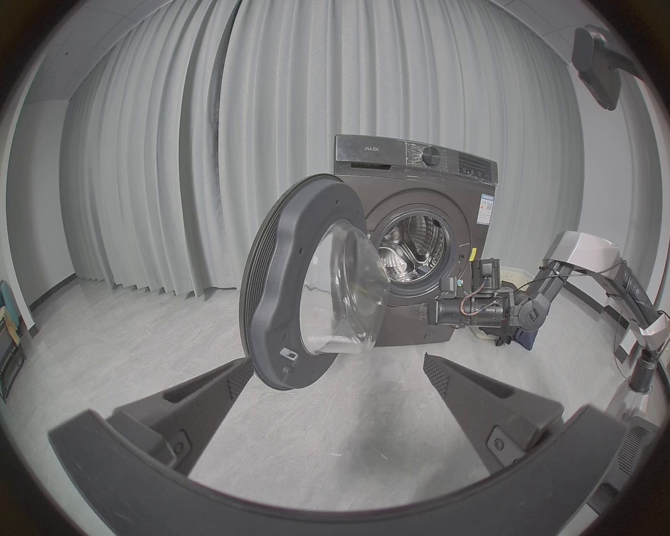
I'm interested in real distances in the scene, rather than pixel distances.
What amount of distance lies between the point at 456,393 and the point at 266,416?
669 mm

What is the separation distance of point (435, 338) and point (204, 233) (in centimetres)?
146.6

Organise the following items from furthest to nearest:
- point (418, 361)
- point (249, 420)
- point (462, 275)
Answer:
point (418, 361) > point (462, 275) > point (249, 420)

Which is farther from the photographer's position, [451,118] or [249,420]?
[451,118]

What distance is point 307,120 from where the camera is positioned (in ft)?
2.871

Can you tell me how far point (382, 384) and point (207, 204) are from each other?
1.327 m

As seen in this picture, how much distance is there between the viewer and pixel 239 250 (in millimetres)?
1101

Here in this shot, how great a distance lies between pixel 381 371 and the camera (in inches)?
26.44

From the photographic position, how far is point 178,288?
3.322 feet

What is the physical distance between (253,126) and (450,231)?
1136 millimetres

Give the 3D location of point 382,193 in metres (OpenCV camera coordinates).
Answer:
(0.146, -0.227, 0.520)

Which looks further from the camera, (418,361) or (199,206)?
(199,206)

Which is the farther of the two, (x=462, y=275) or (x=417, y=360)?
(x=417, y=360)

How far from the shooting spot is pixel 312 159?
0.950 m

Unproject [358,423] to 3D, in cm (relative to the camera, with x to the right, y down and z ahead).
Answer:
(7.9, 50.9, 47.6)

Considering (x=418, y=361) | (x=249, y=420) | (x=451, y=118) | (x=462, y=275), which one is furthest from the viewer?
(x=451, y=118)

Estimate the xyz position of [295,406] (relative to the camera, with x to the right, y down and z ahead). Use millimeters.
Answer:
(-134, 483, 528)

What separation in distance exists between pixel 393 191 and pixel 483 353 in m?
0.887

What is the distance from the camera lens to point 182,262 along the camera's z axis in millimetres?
985

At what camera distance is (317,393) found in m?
0.581

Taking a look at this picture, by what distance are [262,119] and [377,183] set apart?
87.8 cm

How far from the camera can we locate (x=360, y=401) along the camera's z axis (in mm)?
553

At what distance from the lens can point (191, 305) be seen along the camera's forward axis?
1013mm
